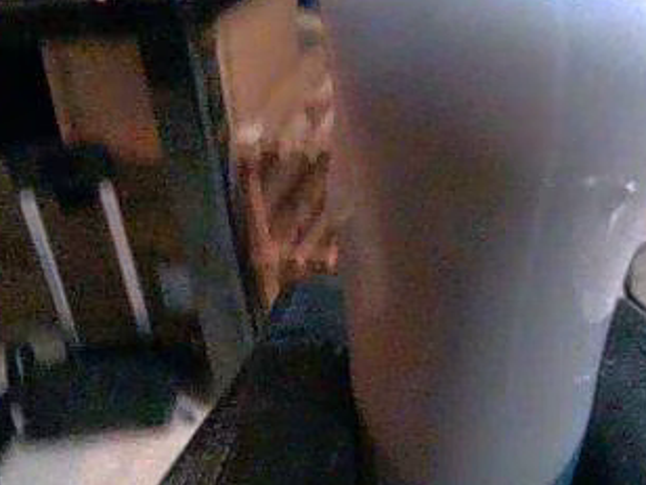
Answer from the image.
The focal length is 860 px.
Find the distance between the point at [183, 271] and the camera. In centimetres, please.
129.8
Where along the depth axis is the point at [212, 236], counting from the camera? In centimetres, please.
113.8
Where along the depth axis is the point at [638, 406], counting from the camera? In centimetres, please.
6.7
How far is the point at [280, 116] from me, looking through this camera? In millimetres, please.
1197
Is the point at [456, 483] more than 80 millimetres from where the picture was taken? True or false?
false
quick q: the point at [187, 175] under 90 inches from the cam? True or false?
true
